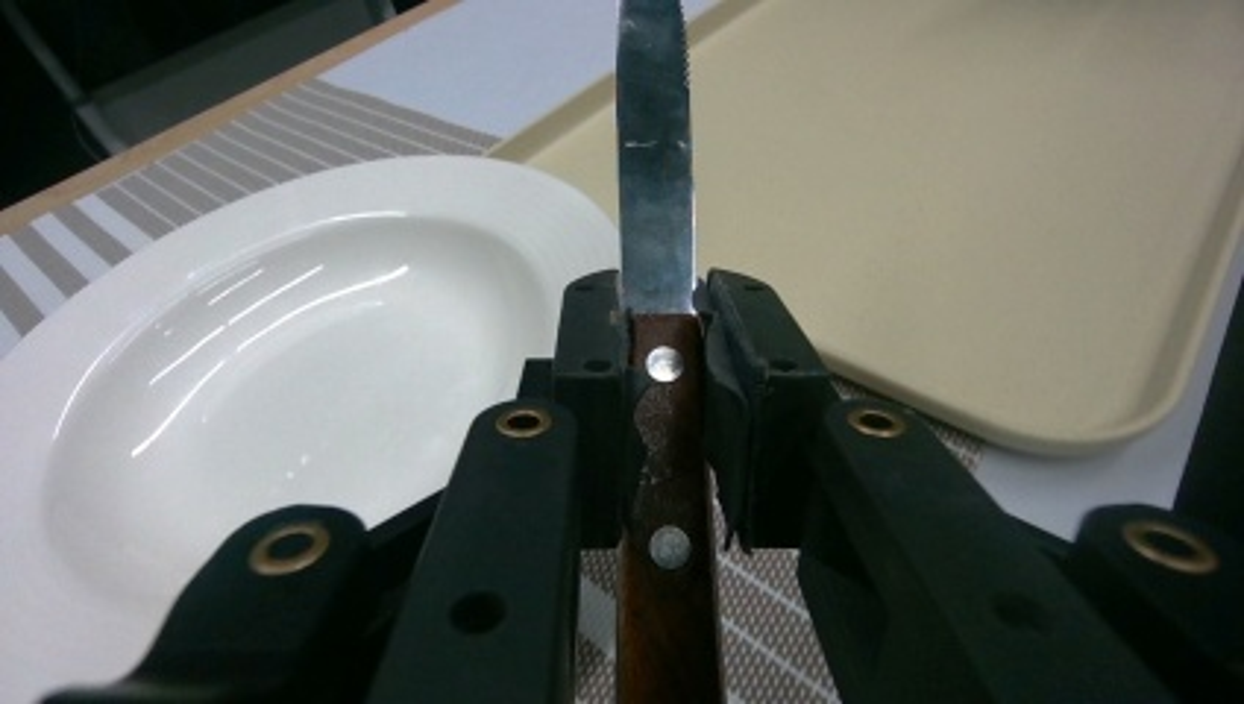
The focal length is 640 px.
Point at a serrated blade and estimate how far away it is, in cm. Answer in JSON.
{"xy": [655, 95], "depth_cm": 10.8}
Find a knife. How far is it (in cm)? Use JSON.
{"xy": [667, 564], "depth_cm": 8.7}
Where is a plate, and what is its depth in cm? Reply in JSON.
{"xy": [271, 371], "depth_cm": 22.2}
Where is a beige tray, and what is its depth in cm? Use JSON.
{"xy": [969, 171], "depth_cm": 25.1}
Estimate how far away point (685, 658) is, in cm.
8.3
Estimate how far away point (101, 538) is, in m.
0.17
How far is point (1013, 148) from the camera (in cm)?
25.7
